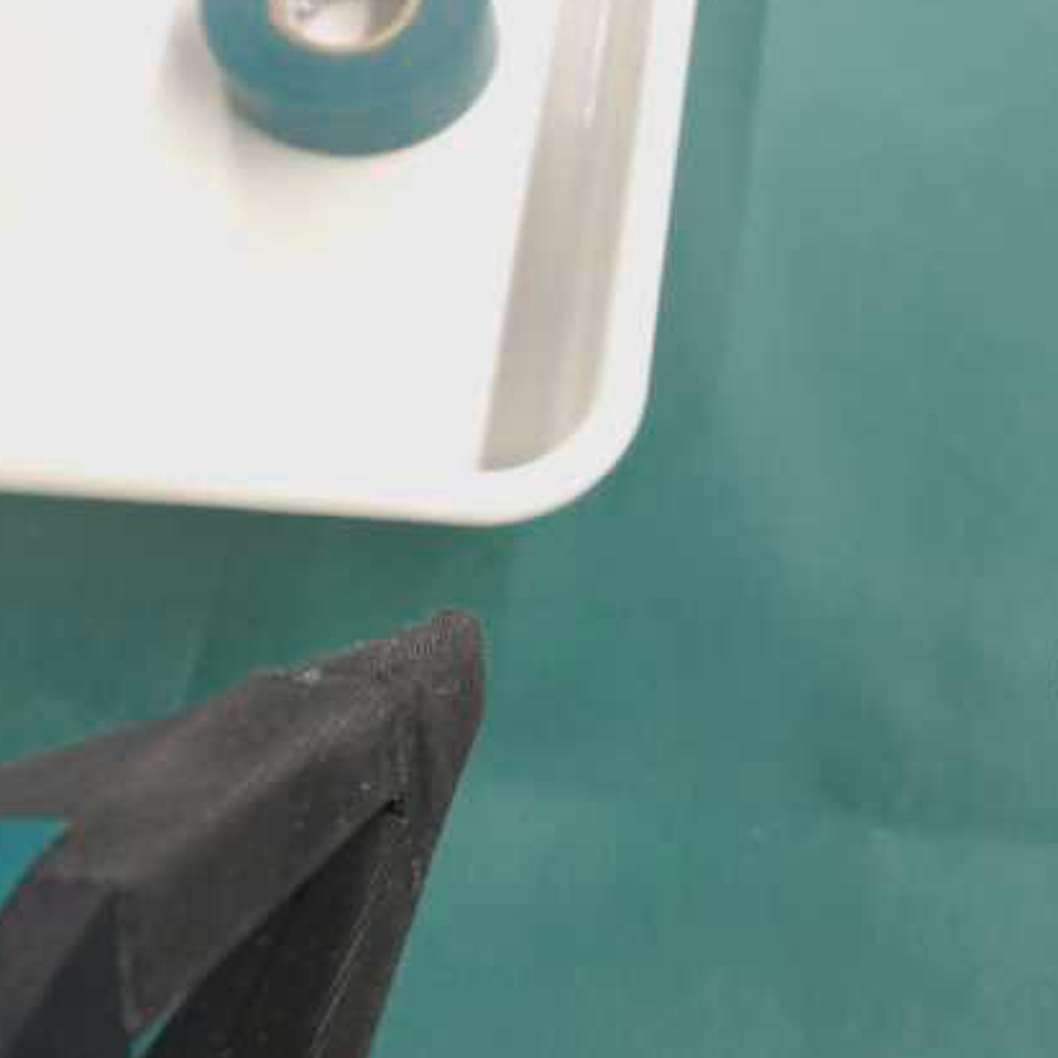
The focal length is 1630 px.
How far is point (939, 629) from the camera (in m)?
0.36
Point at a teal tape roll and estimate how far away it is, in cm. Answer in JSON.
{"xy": [333, 67], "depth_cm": 38.7}
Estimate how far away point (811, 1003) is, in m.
0.33
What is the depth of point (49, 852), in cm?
9.5
